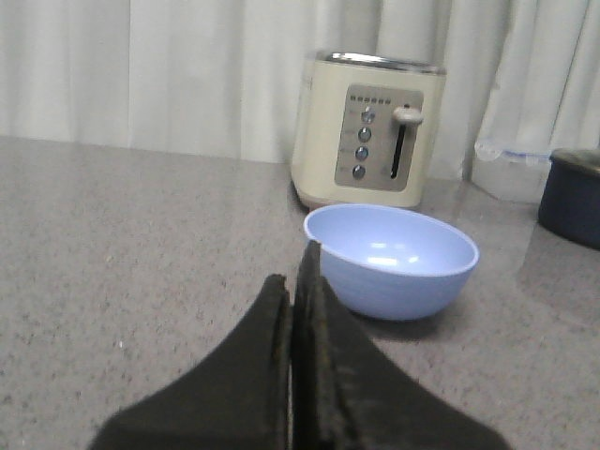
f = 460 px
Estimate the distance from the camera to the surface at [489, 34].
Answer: 73.5cm.
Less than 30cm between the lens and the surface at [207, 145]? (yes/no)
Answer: No.
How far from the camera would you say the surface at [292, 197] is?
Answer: 61.4cm.
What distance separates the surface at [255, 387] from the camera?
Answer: 6.8cm.
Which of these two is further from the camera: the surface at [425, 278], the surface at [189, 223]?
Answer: The surface at [189, 223].
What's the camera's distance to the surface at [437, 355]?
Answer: 31.3cm.
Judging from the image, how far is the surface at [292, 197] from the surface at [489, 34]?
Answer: 42.4cm.
